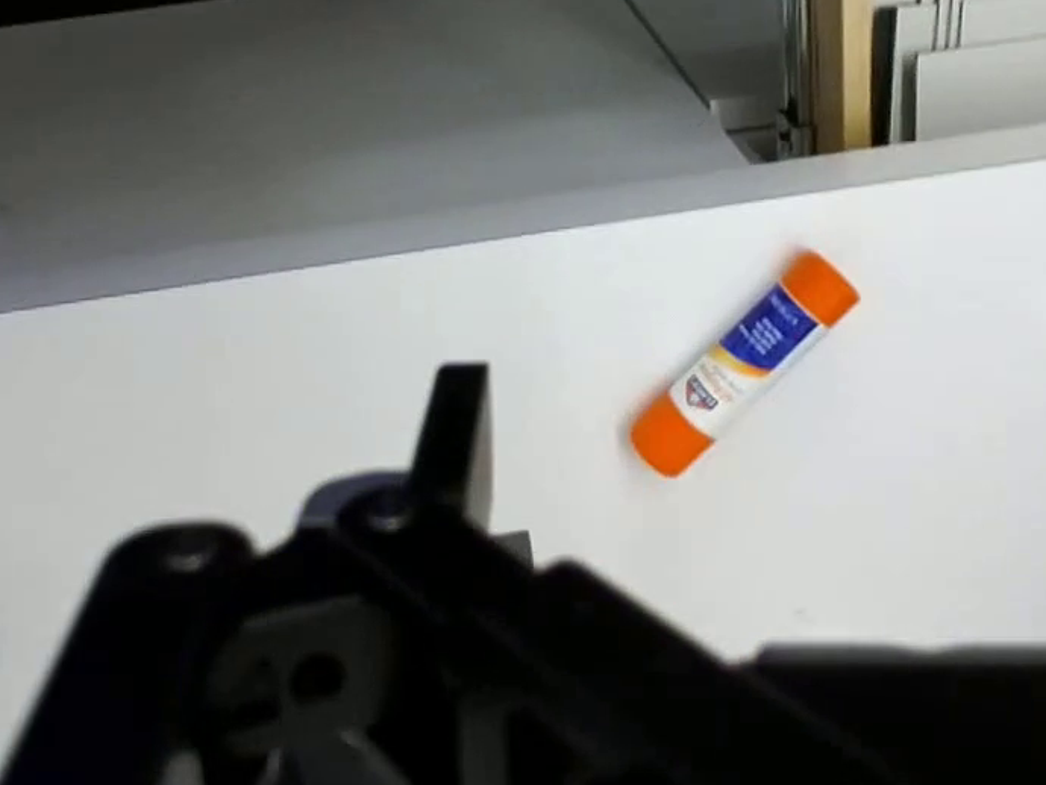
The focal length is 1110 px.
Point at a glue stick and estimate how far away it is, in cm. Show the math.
Pixel: (802, 306)
Endpoints: (646, 461), (836, 270)
Span in pixels = √((836 − 646)² + (461 − 270)²) = 269 px
True span ≈ 10.2 cm
Depth = focal length × true span ÷ span in pixels = 1110 × 10.2 ÷ 269 = 42.1 cm
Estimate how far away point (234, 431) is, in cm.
42.7
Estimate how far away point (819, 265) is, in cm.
41.3
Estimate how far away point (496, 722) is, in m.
0.096
